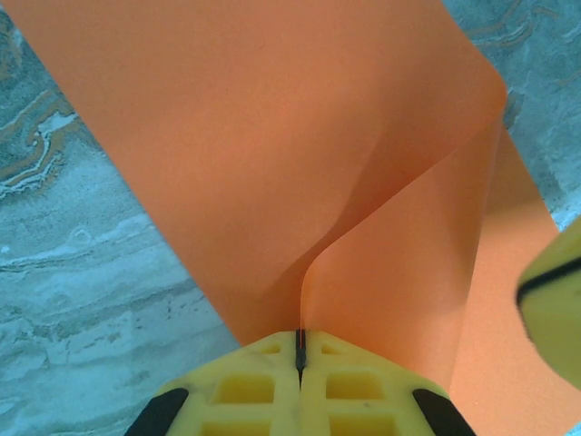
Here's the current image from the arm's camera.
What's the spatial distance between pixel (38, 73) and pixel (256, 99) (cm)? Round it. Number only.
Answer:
5
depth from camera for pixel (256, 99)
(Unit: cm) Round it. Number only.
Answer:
9
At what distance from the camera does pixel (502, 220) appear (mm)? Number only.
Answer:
103
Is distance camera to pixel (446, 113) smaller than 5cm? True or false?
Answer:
False.
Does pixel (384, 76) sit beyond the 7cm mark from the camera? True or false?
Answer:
True.
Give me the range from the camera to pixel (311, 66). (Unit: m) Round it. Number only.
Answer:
0.09
